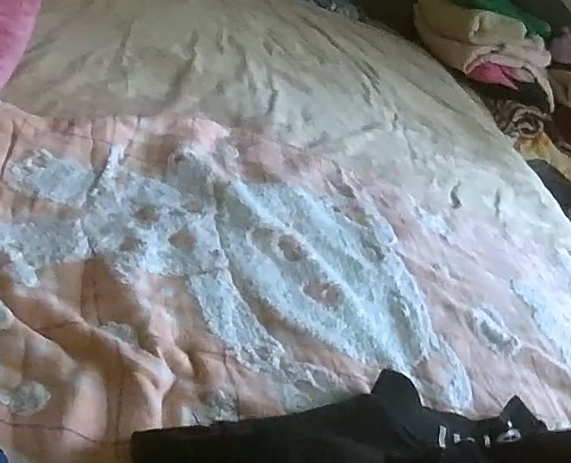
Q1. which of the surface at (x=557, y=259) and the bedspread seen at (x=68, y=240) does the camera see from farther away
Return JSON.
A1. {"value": "surface at (x=557, y=259)"}

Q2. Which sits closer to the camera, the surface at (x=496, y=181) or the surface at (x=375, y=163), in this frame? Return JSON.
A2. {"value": "surface at (x=375, y=163)"}

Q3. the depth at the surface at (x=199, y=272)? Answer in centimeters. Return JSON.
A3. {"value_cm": 35.9}

